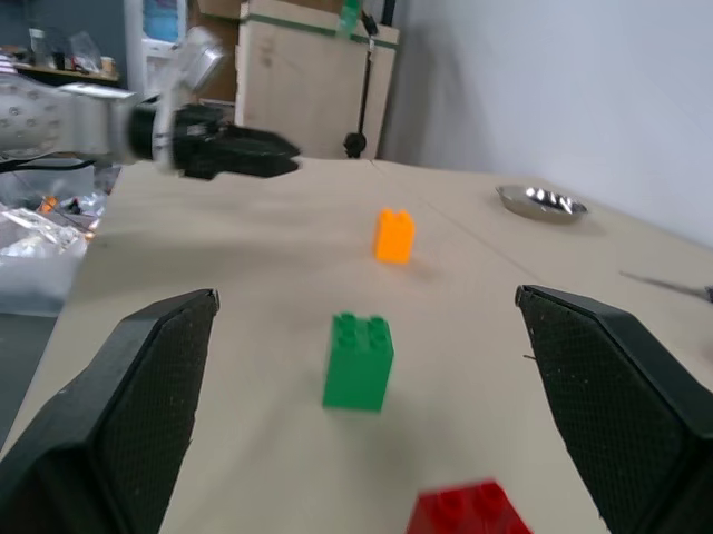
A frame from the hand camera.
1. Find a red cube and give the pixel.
[468, 513]
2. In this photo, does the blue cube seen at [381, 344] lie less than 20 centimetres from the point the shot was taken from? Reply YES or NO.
no blue cube in this image
